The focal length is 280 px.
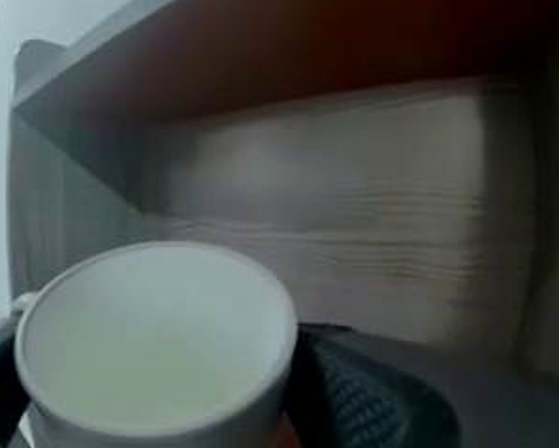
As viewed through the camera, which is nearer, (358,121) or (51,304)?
(51,304)

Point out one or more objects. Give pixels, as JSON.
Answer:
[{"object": "cup", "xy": [157, 379]}]

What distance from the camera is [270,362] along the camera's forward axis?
88mm

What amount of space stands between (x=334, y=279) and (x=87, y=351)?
0.159 m

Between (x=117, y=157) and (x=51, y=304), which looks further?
(x=117, y=157)

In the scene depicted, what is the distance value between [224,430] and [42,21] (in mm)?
752

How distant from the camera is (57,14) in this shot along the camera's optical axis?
339mm

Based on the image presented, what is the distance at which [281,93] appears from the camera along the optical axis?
181 mm

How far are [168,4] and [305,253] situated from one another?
17.1 centimetres

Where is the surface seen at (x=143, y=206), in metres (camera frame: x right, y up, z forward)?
(-0.133, 0.016, 0.260)

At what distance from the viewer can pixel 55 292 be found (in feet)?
0.257

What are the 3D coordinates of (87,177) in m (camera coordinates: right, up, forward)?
(-0.160, 0.038, 0.200)

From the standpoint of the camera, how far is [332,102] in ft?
0.611

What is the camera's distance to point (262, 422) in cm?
8.6

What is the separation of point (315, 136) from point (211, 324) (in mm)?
144

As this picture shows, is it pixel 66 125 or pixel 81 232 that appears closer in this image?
pixel 66 125

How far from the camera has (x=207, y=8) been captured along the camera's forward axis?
0.261 ft

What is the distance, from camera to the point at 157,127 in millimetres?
243
